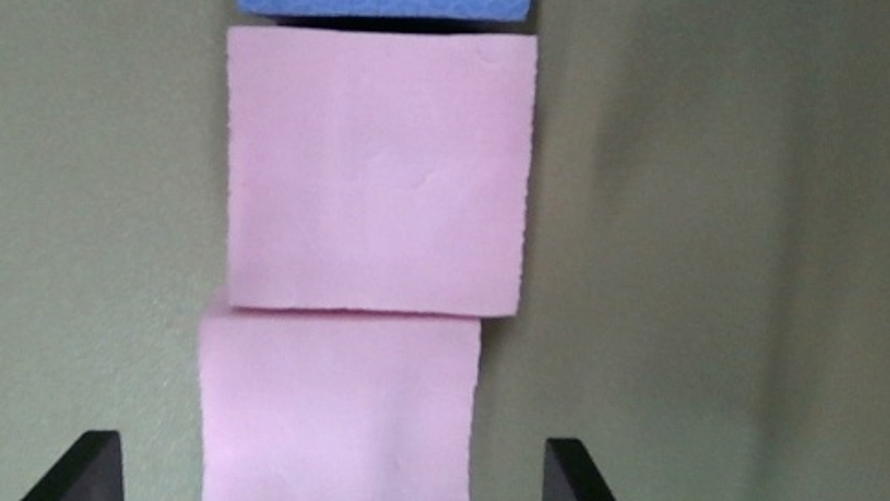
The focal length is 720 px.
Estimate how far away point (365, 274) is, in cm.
15.3
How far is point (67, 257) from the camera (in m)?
0.214
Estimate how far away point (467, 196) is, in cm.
15.0
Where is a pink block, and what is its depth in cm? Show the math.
Location: (380, 148)
Opposite edges: (229, 167), (525, 176)
Span in pixels = sqrt((525 - 229)**2 + (176 - 167)**2) = 296 px
Physical span ~ 6.1 cm
Distance = focal length * physical span / span in pixels = 720 * 6.1 / 296 = 14.8 cm
